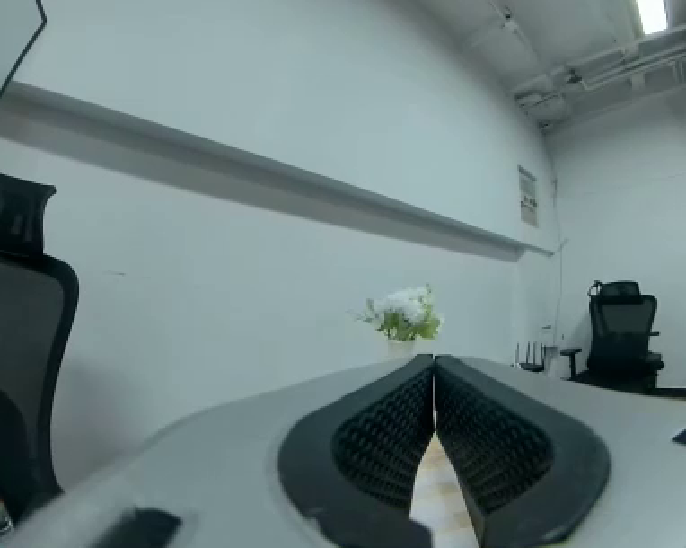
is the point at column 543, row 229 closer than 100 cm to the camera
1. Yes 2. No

2

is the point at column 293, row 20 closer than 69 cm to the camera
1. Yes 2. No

2

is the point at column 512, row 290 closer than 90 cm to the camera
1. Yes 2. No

2

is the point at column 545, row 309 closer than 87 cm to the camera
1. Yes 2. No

2

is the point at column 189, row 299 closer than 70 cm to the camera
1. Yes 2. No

2

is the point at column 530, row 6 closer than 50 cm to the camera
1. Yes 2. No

2

